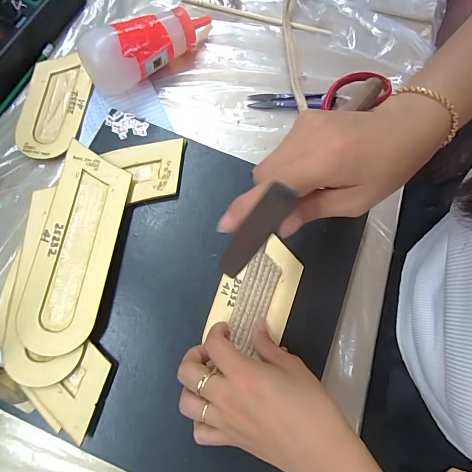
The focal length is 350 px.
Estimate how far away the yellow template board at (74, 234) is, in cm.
32.8
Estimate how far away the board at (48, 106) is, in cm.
40.3
